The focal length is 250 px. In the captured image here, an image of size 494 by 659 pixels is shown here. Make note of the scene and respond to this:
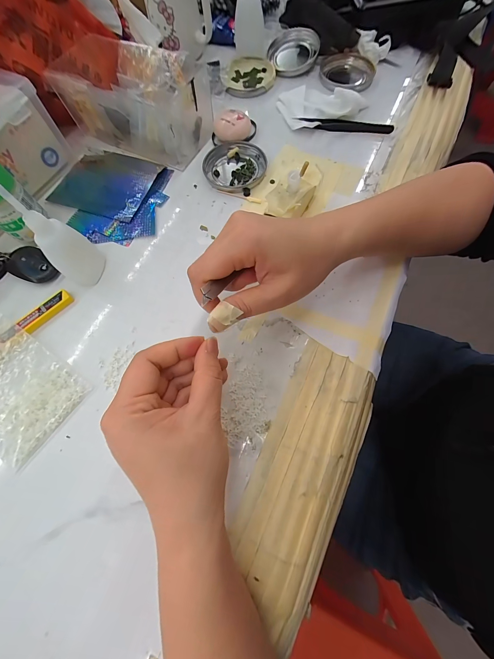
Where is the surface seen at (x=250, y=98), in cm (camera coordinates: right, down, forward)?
(0.6, -33.7, 37.2)

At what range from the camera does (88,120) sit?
1.102ft

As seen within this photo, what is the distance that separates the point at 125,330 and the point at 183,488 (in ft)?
0.570

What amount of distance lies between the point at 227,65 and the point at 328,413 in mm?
507

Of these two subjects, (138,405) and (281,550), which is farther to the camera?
(281,550)

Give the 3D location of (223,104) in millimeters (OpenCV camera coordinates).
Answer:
(-35, -329, 373)

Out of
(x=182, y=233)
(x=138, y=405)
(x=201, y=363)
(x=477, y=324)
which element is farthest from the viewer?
(x=477, y=324)

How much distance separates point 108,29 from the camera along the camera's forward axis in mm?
341

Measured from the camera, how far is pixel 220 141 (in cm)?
33.7

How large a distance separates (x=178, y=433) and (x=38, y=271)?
10.21 inches

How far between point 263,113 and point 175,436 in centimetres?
42.9

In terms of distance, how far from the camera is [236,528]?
0.200 metres

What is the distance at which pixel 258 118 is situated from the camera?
1.169ft

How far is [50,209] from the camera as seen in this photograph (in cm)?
31.3

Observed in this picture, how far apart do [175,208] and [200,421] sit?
0.264m

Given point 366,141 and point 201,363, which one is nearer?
point 201,363

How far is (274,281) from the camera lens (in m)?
0.181

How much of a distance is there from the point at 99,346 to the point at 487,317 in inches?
52.47

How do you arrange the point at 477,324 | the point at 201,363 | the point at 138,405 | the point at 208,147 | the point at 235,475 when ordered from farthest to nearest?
the point at 477,324
the point at 208,147
the point at 235,475
the point at 201,363
the point at 138,405

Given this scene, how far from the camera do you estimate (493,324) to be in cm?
100.7

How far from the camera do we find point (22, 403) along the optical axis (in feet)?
0.752

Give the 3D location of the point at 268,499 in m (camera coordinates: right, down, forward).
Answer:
(0.017, 0.135, 0.201)

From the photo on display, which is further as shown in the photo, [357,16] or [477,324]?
[477,324]
